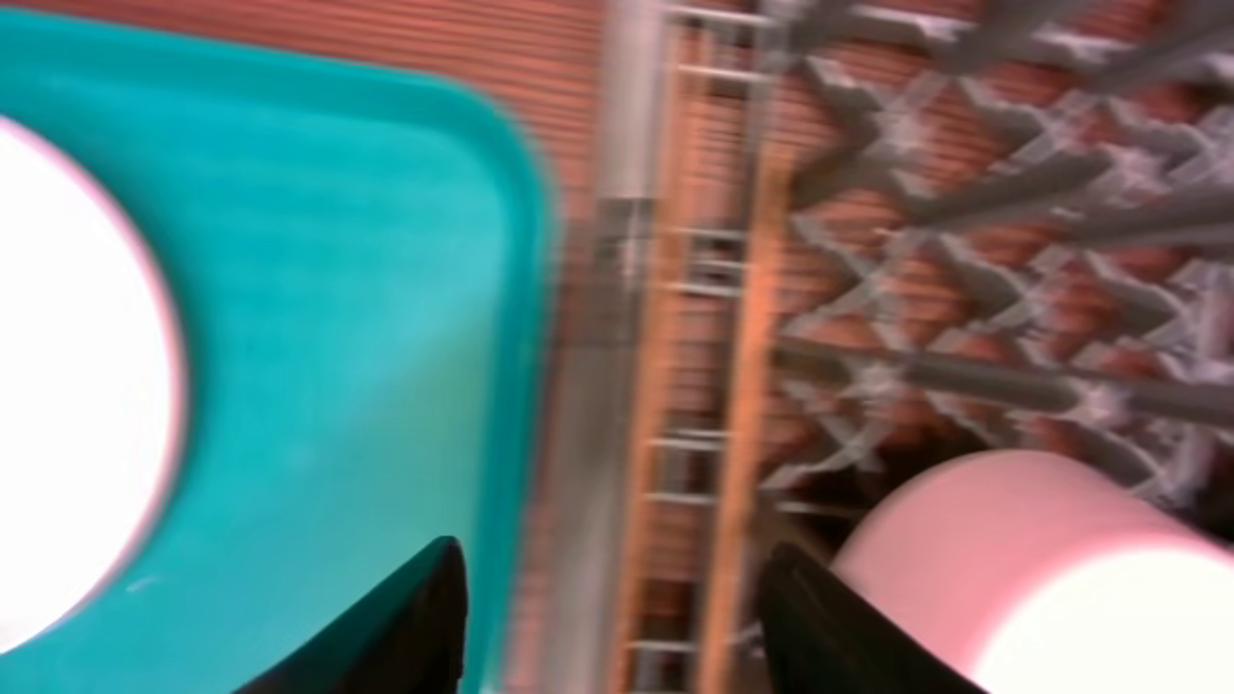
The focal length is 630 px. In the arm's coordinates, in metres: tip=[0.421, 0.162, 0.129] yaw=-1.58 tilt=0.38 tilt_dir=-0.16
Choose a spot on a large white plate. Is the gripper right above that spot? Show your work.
Large white plate: at (91, 363)
Going straight down, the gripper lands at: (591, 421)
Gap right in the image ≈ -0.171 m
Gap up in the image ≈ 0.020 m
Image right, in the arm's axes = (cos(yaw), sin(yaw)) = (cos(-1.58), sin(-1.58)) = (-0.009, -1.000)
Image up, in the arm's axes = (-sin(yaw), cos(yaw)) = (1.000, -0.009)
Move = gap right × image right + gap up × image up = -0.171 × (-0.009, -1.000) + 0.020 × (1.000, -0.009) = (0.022, 0.171) m
New position = tip + move = (0.421, 0.162) + (0.022, 0.171) = (0.443, 0.333) m
Distance to move = √(0.022² + 0.171²) = 0.172 m
Lined up (within 0.02 m)? 0.172 ≥ 0.02, so no
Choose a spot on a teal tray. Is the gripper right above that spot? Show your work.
Teal tray: at (328, 184)
Going straight down, the gripper lands at: (591, 421)
Gap right in the image ≈ -0.092 m
Gap up in the image ≈ 0.083 m
Image right, in the arm's axes = (cos(yaw), sin(yaw)) = (cos(-1.58), sin(-1.58)) = (-0.009, -1.000)
Image up, in the arm's axes = (-sin(yaw), cos(yaw)) = (1.000, -0.009)
Move = gap right × image right + gap up × image up = -0.092 × (-0.009, -1.000) + 0.083 × (1.000, -0.009) = (0.084, 0.091) m
New position = tip + move = (0.421, 0.162) + (0.084, 0.091) = (0.505, 0.253) m
Distance to move = √(0.084² + 0.091²) = 0.124 m
Lined up (within 0.02 m)? 0.124 ≥ 0.02, so no
